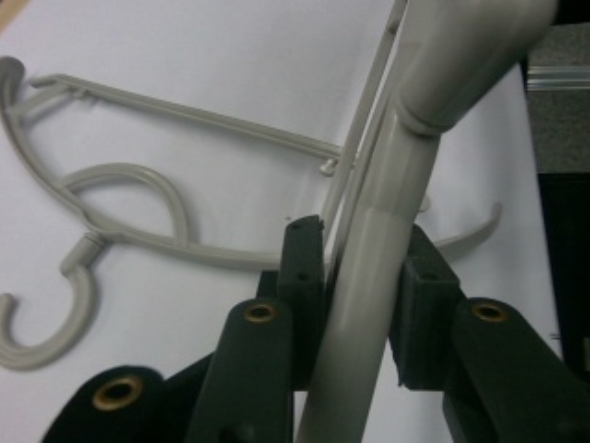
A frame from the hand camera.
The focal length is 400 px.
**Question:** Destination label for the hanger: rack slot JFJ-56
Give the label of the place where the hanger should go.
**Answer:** The hanger should go to rack slot JFJ-56.

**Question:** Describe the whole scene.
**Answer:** Pale grey plastic clothes hangers are seen from close up over a white surface. Dark gripper fingers with brass-coloured pivots reach in from the bottom, on either side of a thick hanger arm. Darker areas show past the right edge of the surface.

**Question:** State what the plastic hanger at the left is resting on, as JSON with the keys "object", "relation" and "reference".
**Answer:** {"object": "plastic hanger", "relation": "on", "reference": "white surface"}

**Question:** How far into the scene is the bar seen at [365, 268], counting from the camera (mm)? Number only.
**Answer:** 82

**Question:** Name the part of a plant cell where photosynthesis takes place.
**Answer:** The chloroplast.

**Question:** For this image, determine the depth of the spot at pixel [489, 227]. Give it in mm. Number only.
**Answer:** 199

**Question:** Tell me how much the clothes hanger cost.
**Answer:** Can't tell from the photo.

